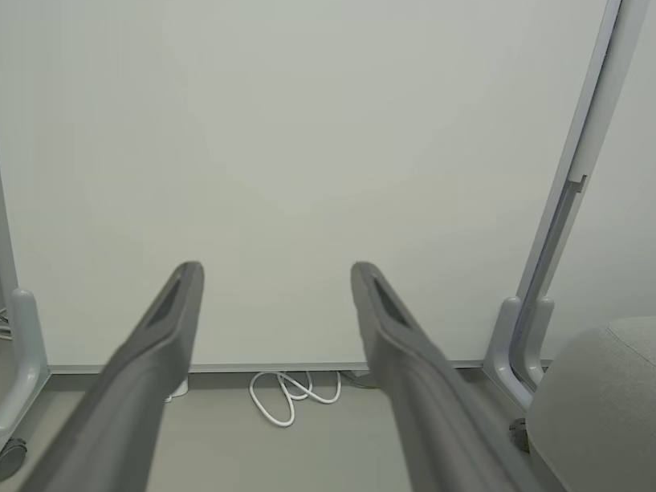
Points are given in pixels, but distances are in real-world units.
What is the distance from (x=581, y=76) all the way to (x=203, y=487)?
3.104ft

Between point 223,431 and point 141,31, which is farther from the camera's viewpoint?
point 223,431

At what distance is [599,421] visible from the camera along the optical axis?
1.781 feet

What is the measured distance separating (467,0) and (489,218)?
0.378 m

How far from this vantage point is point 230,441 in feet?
2.331

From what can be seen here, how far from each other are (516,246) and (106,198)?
30.48 inches

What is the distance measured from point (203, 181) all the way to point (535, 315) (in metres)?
0.752

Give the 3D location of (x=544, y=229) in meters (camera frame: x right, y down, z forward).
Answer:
(0.430, -0.032, 0.820)

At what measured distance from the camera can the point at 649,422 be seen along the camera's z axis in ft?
1.577

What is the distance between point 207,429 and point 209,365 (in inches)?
4.73

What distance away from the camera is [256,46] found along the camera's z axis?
58.7 cm

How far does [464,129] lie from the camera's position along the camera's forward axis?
2.312ft

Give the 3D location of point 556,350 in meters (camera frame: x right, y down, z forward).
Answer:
(0.530, 0.243, 0.955)

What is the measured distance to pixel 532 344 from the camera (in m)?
0.926

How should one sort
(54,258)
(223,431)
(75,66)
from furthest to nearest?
(223,431) → (54,258) → (75,66)

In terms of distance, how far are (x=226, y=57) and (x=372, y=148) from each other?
0.279 metres

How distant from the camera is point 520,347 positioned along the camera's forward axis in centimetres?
92.8

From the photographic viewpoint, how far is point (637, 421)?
49.3 centimetres

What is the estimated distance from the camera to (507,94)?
69.6 centimetres

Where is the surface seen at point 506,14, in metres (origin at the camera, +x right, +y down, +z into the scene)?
(0.284, -0.371, 0.645)

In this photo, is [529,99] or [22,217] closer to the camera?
[22,217]

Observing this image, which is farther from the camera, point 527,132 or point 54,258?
point 527,132

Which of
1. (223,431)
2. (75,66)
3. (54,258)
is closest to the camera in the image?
(75,66)
